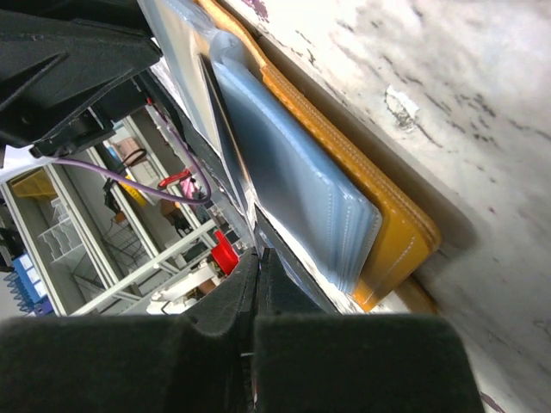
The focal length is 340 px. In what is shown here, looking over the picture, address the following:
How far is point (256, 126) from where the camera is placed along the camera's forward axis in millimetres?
96

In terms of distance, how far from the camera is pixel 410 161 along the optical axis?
0.068 m

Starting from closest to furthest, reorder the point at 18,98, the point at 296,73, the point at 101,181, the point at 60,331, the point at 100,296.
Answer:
1. the point at 60,331
2. the point at 296,73
3. the point at 18,98
4. the point at 100,296
5. the point at 101,181

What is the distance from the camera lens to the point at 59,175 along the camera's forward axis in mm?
2422

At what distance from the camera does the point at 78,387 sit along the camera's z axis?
0.096ft

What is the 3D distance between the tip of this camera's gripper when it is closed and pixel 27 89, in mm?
130

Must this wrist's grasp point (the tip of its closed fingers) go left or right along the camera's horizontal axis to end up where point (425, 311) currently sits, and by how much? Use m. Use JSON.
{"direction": "right", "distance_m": 0.049}

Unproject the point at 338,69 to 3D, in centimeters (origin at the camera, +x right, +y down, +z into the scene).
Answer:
(1.2, -2.9, 6.9)

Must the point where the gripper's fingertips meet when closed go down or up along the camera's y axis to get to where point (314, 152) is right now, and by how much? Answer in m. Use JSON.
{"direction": "up", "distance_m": 0.032}

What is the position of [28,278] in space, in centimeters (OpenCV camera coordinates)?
(-166.0, 46.2, 221.8)

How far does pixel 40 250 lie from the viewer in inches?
88.85

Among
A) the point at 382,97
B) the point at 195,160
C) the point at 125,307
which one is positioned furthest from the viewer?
the point at 125,307

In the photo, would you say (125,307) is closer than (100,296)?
No

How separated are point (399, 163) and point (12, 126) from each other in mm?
178

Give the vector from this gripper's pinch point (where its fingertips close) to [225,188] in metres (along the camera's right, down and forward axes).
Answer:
(-0.057, -0.043, 0.252)

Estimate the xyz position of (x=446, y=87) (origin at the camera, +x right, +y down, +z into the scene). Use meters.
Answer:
(0.025, -0.018, 0.049)

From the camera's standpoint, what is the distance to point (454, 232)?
6.9 cm

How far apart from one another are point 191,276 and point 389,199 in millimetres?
1160

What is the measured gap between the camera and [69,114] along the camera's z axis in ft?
0.537

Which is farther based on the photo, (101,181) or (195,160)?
(101,181)

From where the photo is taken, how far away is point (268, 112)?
85mm

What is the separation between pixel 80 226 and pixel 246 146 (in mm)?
2520

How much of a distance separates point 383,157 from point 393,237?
0.71 inches

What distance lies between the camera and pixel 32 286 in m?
2.197

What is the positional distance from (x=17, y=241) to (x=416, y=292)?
2922 millimetres

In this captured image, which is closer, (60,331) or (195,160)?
(60,331)

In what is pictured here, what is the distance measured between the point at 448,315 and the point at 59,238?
2.735m
